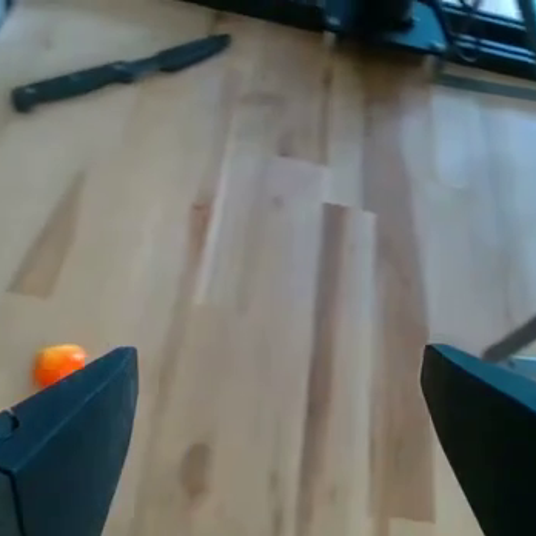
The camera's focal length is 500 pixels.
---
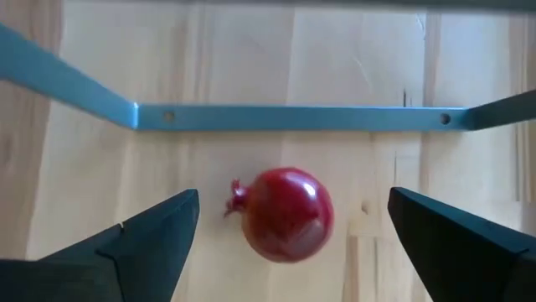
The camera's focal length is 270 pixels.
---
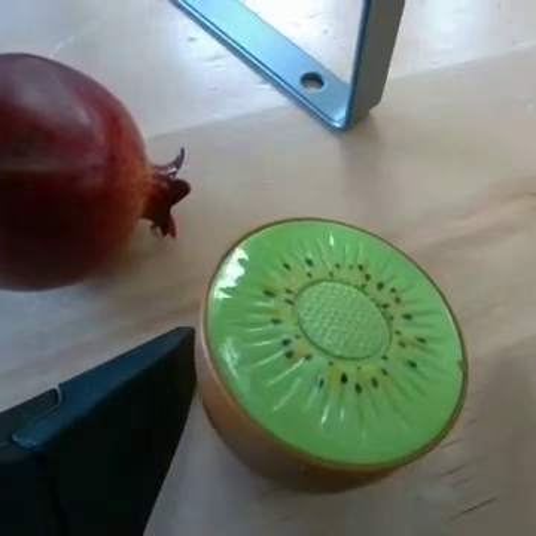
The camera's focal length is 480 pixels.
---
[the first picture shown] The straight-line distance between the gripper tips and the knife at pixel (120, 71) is 0.41 meters.
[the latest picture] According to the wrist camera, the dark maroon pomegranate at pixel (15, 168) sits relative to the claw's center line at 0.04 meters up.
